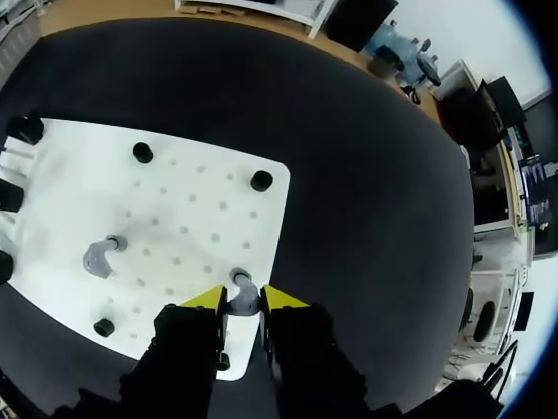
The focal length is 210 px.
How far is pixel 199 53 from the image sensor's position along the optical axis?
0.153m

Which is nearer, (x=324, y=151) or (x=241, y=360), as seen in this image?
(x=241, y=360)

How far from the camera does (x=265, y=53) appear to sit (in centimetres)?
17.5

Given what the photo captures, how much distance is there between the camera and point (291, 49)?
7.40 inches

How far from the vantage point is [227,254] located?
0.419 feet

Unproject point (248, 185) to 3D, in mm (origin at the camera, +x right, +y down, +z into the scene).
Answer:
(-20, -16, 139)

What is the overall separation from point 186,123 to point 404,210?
0.213m

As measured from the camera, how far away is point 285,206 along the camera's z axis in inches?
5.89

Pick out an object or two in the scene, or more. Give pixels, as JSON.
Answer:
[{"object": "small grey earbud", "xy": [242, 290]}]

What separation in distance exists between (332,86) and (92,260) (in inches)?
9.66

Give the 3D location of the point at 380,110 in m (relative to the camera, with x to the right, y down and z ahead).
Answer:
(0.122, -0.114, 0.210)

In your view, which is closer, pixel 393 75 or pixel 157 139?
pixel 157 139

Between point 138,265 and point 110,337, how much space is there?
62 mm

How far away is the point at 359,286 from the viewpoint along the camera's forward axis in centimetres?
15.9

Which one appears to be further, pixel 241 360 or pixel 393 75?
pixel 393 75

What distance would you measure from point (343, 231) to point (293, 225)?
0.043 metres

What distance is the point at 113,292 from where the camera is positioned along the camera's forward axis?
3.86 inches

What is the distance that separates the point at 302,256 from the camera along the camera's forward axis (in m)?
0.147
